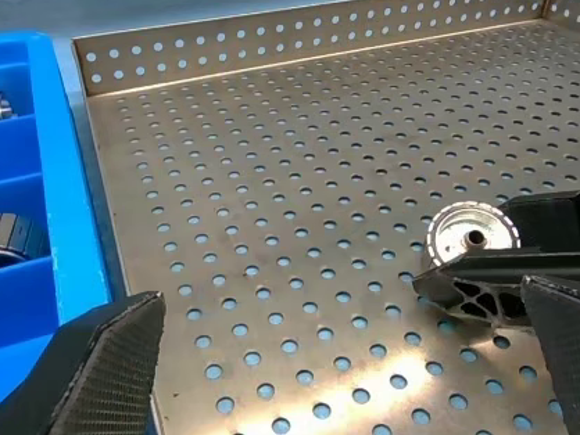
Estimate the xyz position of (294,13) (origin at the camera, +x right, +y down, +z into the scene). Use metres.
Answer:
(0.004, -0.160, 0.433)

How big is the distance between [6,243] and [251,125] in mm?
183

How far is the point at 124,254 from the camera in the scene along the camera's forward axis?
261 mm

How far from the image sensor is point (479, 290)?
207 mm

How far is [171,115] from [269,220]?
0.448ft

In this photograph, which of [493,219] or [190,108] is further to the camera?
[190,108]

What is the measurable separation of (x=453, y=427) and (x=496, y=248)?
66mm

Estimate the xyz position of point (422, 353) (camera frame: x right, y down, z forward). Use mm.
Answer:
(51, 53, 211)

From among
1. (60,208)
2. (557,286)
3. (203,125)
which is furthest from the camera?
(203,125)

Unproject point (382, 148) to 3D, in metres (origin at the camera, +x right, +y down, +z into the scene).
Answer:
(0.056, -0.041, 0.330)

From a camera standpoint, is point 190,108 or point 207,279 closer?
point 207,279

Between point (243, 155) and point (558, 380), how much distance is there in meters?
0.256

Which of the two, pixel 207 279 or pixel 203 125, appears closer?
pixel 207 279

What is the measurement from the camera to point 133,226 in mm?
278

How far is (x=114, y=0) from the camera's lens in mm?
576

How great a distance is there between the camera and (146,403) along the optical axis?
93mm

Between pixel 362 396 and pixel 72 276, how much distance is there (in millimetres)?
108

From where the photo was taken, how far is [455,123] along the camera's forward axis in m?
0.350

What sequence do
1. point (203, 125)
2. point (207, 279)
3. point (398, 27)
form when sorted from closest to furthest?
point (207, 279), point (203, 125), point (398, 27)

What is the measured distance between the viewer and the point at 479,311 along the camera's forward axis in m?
0.216

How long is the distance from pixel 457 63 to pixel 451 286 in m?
0.261

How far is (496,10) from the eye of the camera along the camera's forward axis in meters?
0.484

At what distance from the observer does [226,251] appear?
26.2cm
